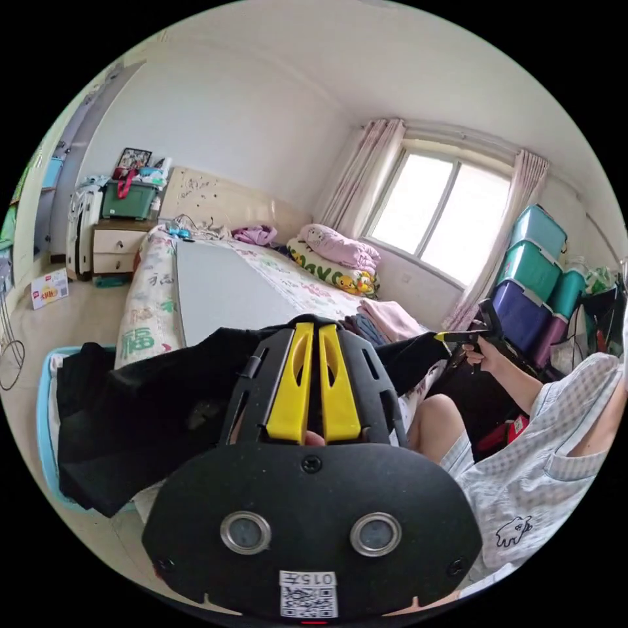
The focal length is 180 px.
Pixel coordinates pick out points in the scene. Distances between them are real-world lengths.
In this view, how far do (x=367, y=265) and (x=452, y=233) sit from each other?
1273mm

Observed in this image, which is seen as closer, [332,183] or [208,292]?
[208,292]

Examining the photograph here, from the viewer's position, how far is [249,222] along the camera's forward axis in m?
2.174

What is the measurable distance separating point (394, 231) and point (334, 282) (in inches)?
55.51

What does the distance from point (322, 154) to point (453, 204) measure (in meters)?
2.042

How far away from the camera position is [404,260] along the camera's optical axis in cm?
208.1

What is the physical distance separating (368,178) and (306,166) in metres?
0.933

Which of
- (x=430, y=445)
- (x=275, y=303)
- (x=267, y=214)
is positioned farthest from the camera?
(x=267, y=214)

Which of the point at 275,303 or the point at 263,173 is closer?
the point at 275,303

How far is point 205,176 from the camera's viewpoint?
1.475 m

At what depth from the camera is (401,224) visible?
224.7 centimetres

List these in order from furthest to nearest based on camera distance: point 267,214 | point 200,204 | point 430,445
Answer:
point 267,214 > point 200,204 > point 430,445

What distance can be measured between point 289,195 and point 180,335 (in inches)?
105.05

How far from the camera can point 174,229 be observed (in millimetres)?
1270

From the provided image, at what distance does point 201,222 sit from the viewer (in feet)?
5.385

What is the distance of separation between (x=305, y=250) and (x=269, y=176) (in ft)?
3.929

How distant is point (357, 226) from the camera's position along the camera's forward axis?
2337 mm

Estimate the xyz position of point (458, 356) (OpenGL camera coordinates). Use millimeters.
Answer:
(1062, -273, -1117)

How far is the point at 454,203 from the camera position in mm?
1676

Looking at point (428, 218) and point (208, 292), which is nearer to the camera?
point (208, 292)

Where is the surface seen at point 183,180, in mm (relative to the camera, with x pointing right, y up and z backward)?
(-1462, 1532, -1337)

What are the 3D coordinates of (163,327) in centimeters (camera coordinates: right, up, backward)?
(-44.1, -2.1, -42.2)

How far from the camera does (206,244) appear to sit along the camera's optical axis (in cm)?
134.6
